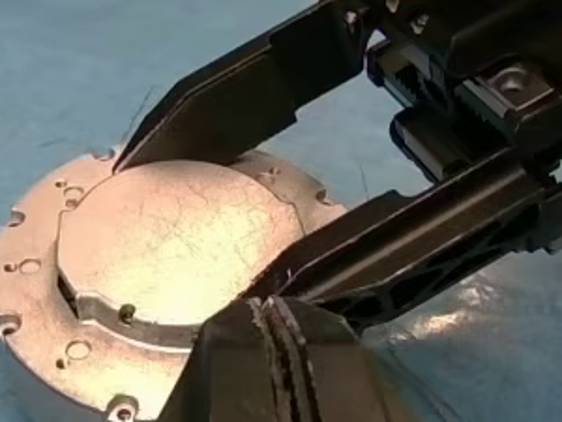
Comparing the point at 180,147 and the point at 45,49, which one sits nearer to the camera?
the point at 180,147

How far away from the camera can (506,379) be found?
0.658 ft

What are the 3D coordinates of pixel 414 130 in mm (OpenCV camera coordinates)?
(29, -17, 166)

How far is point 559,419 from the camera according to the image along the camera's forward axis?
0.193 m

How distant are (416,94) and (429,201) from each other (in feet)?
0.136

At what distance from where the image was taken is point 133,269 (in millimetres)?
151

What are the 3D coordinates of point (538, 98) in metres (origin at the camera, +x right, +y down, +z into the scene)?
(0.045, -0.020, 0.137)

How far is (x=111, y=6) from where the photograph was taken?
366 mm

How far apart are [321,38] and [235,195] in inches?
1.65

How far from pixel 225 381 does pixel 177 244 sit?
3.36 inches

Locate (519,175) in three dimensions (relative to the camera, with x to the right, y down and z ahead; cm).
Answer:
(4.2, -0.6, 13.8)

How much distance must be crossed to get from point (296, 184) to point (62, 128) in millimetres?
133

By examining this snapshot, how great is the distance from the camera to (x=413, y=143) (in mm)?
167

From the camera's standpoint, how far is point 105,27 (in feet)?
1.140

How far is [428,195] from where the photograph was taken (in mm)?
135

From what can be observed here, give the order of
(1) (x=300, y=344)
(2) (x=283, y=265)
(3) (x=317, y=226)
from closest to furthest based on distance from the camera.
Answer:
(1) (x=300, y=344), (2) (x=283, y=265), (3) (x=317, y=226)

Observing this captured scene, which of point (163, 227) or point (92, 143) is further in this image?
point (92, 143)

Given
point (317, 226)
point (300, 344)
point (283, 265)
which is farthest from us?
point (317, 226)

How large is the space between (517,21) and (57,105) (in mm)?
198

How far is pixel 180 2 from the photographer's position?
37.5 cm

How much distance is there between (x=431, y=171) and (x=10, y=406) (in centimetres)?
11.5

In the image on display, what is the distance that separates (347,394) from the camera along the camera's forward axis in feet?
0.241

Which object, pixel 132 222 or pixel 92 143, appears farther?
pixel 92 143
